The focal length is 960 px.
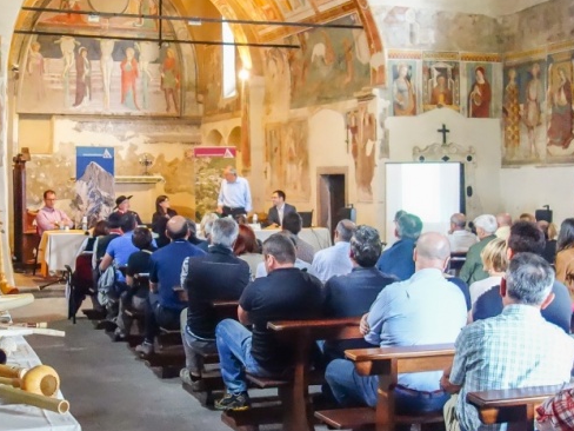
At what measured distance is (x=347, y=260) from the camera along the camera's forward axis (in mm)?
7962

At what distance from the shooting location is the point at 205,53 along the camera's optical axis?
24.9 metres

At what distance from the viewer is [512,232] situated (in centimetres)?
625

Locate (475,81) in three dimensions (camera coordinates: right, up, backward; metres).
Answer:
(3.26, 2.31, -16.37)

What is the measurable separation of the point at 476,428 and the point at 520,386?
1.08 feet

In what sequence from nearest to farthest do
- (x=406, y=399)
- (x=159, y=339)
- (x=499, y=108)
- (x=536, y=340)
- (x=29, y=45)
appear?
(x=536, y=340) < (x=406, y=399) < (x=159, y=339) < (x=499, y=108) < (x=29, y=45)

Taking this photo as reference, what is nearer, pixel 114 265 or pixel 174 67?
pixel 114 265

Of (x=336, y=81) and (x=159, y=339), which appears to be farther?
(x=336, y=81)

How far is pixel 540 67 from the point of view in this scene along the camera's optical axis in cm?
1546

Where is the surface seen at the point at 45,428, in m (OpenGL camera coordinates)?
(-0.81, -0.71, -3.24)

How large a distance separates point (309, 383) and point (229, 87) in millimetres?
17818

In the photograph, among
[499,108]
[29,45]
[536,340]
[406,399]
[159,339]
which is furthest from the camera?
[29,45]

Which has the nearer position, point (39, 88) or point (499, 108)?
point (499, 108)

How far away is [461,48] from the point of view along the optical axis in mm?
16270

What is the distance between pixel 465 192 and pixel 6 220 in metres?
7.49

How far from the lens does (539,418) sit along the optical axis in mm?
3307

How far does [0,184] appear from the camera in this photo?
13889mm

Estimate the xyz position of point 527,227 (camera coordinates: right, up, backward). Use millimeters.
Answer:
(1574, -81, -6205)

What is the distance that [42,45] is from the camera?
23800 millimetres

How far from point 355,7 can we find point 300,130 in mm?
3444

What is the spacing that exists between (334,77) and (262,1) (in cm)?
270

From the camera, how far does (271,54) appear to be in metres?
20.2

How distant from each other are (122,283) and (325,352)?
4730 millimetres
